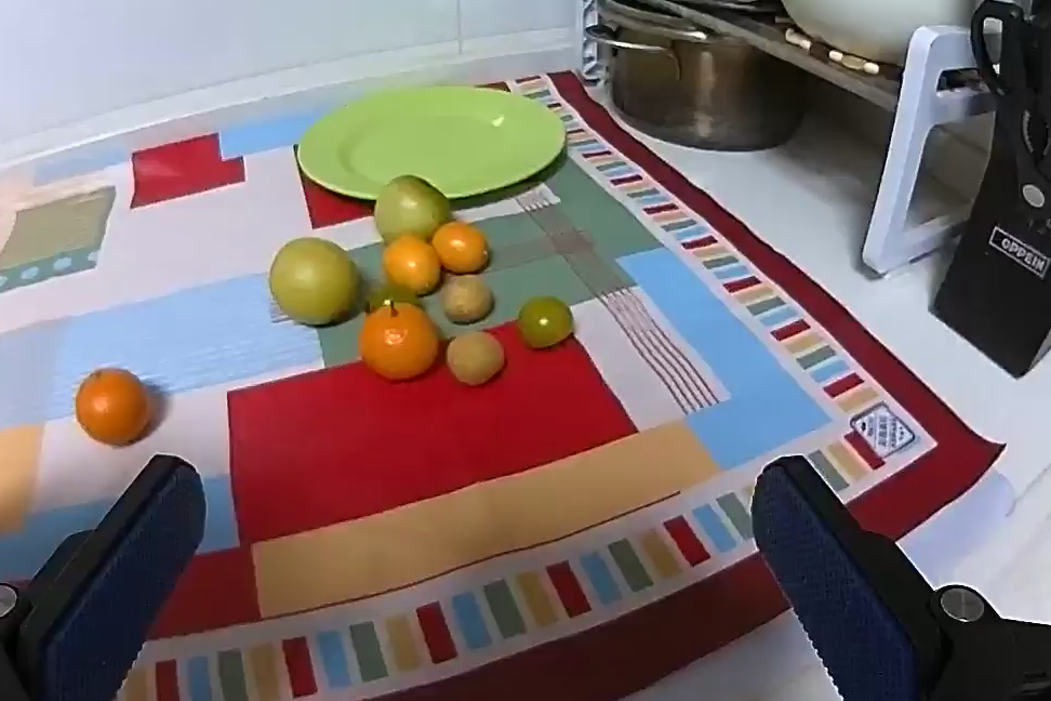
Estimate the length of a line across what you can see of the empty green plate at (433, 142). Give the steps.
Real size ≈ 22.4 cm
Edge pixels: (296, 145), (566, 145)
Size in the image = 566 - 296 = 270 px
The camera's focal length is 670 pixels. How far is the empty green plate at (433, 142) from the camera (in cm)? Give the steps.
Depth = focal length * real size / size in the image = 670 * 22.4 / 270 = 55.6 cm
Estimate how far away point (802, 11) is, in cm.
38.3
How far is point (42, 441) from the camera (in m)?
0.298
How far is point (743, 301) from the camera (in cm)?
37.9
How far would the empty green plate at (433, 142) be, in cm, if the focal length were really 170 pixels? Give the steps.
Depth = focal length * real size / size in the image = 170 * 22.4 / 270 = 14.1 cm
